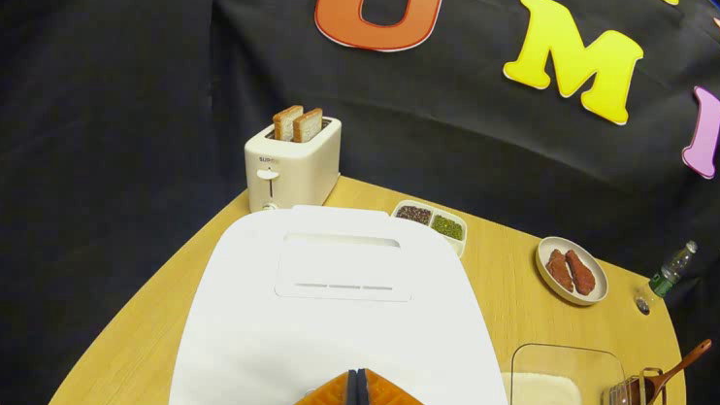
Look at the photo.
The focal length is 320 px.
In the actual world, the spot at pixel (335, 129) is how far from the spot at pixel (605, 297)? Answer: Estimated: 672 millimetres.
In the actual world, the spot at pixel (127, 185) is how far from the spot at pixel (626, 155)? Answer: Estimated: 1207 millimetres.
In the actual world, the spot at pixel (458, 111) is how far from the spot at pixel (227, 312)? Answer: Estimated: 640 millimetres.
Depth of the spot at pixel (127, 185) from the viewer? Answer: The depth is 578 millimetres.
Please report the distance between the lens and the spot at pixel (605, 297). Answer: 471 millimetres from the camera.
The spot at pixel (227, 312) and the spot at pixel (513, 313): which one is nearer to the camera? Answer: That would be the spot at pixel (227, 312).
For this image, determine the depth of the spot at pixel (626, 155). Answer: Looks like 553 millimetres.
